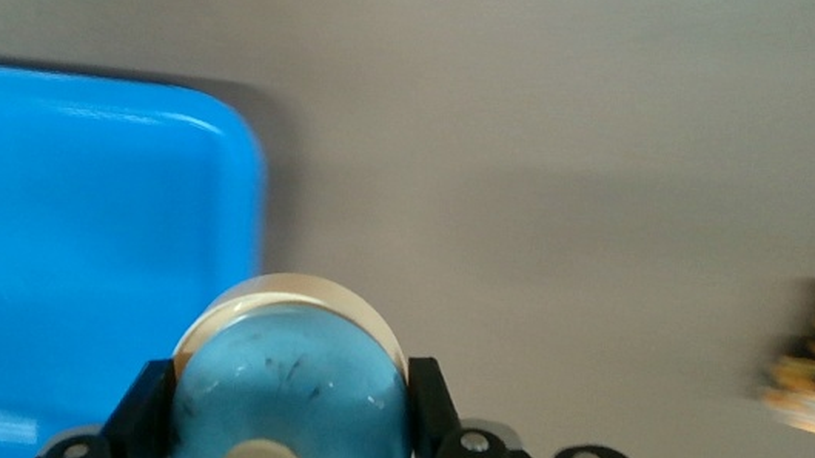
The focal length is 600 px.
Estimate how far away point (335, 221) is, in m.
0.313
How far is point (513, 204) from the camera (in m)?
0.306
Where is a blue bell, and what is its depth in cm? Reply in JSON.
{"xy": [290, 410], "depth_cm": 12.4}
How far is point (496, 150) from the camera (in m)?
0.297
